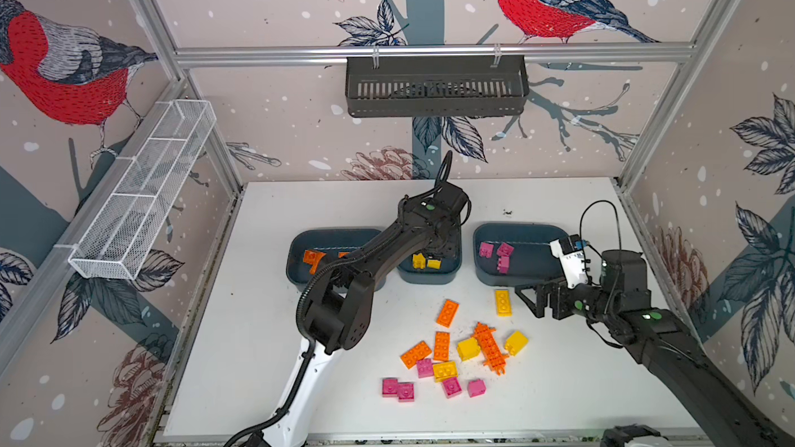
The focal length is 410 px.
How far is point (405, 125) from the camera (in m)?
1.15
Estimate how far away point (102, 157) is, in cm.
77.6
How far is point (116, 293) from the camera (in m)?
0.79
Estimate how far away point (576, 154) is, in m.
1.23
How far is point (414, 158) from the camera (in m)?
1.24
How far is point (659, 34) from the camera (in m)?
0.95
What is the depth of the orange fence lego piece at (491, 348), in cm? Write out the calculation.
Endpoints: (479, 322), (503, 373)
Actual size ≈ 11.7 cm
Size in the image = √((503 − 479)² + (373 − 322)²) = 56 px
Distance = focal length × actual size ÷ size in the image = 410 × 11.7 ÷ 56 = 85.7 cm
